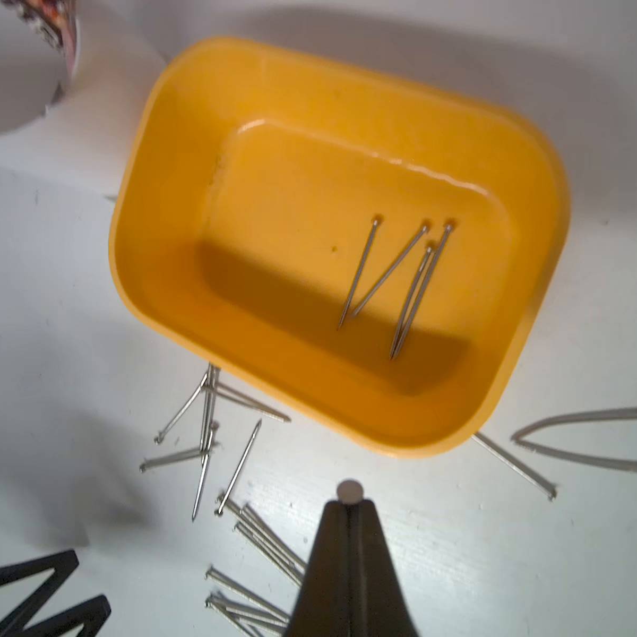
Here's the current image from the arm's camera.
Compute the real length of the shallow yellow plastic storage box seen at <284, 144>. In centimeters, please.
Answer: 24.1
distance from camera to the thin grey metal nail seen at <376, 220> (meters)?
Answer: 0.242
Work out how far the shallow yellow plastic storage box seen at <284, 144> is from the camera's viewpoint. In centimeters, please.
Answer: 25.9
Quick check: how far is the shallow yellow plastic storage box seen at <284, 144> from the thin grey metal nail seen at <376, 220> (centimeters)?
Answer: 8.7
